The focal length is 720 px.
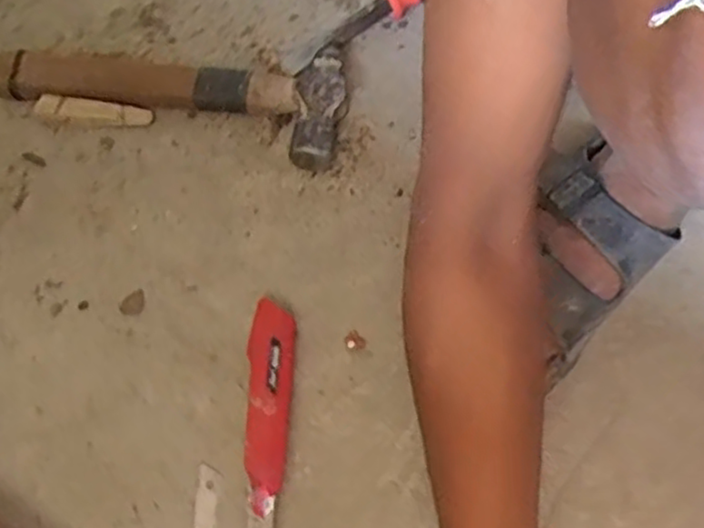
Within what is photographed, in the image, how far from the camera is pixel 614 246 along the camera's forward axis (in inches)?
19.29

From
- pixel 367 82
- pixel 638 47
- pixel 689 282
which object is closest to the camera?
pixel 638 47

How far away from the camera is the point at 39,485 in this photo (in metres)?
0.49

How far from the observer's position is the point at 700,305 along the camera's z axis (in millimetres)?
540

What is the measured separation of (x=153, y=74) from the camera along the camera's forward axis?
61.0 cm

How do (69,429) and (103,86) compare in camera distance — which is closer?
(69,429)

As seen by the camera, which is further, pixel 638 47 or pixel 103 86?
pixel 103 86

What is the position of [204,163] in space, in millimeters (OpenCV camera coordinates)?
(-121, -83, 592)

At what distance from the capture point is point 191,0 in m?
0.66

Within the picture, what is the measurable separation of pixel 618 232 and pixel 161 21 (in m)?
0.44

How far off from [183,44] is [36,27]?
0.13 meters

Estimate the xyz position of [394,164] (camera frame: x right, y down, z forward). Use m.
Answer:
(0.035, -0.082, 0.588)

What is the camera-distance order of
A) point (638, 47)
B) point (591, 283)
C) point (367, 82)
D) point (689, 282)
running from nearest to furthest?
point (638, 47) → point (591, 283) → point (689, 282) → point (367, 82)

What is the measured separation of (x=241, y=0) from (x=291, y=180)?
0.644ft

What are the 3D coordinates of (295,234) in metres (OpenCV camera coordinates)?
(-0.045, -0.024, 0.568)

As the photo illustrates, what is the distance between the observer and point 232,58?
0.63 metres

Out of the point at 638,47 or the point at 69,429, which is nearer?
the point at 638,47

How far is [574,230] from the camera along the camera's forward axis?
502mm

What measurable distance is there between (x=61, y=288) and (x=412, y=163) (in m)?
0.29

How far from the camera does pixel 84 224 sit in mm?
559

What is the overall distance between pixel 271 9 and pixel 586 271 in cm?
37.0

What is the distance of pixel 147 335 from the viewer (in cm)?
53.6

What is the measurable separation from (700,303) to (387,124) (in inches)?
11.07
